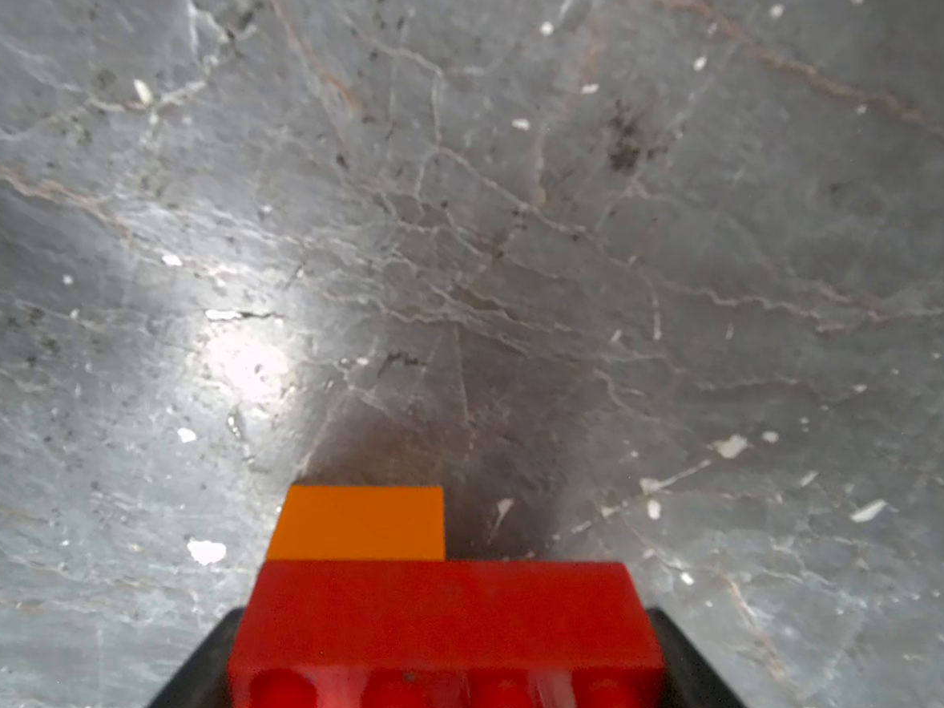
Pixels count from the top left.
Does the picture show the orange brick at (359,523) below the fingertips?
No.
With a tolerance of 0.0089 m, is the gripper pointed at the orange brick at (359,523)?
no
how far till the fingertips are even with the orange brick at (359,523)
14 mm forward.
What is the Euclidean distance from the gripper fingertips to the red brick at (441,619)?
Something like 15 mm.
